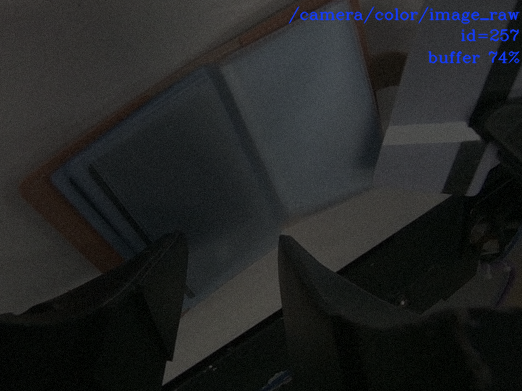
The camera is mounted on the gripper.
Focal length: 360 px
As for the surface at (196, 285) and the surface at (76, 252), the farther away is the surface at (196, 285).
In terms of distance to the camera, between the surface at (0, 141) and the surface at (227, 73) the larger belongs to the surface at (227, 73).
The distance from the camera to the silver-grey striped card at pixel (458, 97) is 0.16 meters.
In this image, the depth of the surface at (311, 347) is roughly 0.08 meters.
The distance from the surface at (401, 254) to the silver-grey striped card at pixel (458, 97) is 0.18 meters.
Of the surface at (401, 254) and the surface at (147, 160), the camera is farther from the surface at (401, 254).
